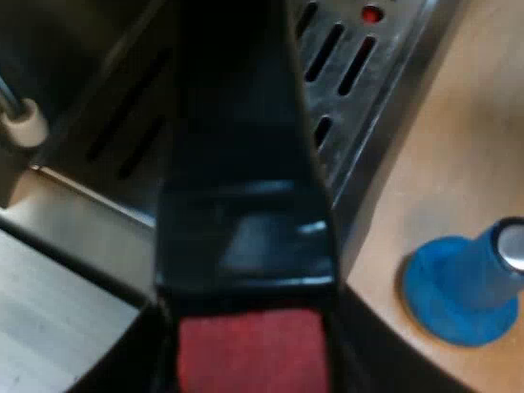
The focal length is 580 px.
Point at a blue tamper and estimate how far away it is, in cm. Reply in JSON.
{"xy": [463, 282], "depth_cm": 23.8}
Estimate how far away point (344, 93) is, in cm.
25.7
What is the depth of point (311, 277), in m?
0.080
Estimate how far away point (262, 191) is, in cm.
8.5
